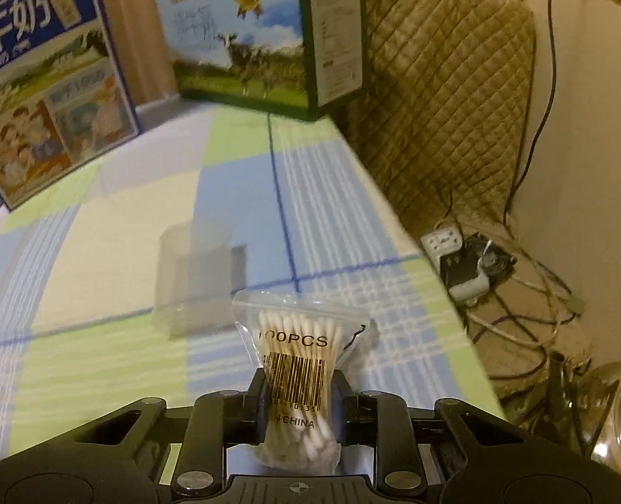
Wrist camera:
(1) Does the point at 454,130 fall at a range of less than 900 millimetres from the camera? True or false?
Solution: true
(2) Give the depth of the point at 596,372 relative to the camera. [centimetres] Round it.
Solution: 33 centimetres
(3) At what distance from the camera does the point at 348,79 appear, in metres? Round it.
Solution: 0.41 metres
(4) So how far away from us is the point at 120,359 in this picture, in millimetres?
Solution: 200 millimetres
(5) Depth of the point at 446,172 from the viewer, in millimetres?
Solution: 673 millimetres
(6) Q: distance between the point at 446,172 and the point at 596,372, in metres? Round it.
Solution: 0.47 metres
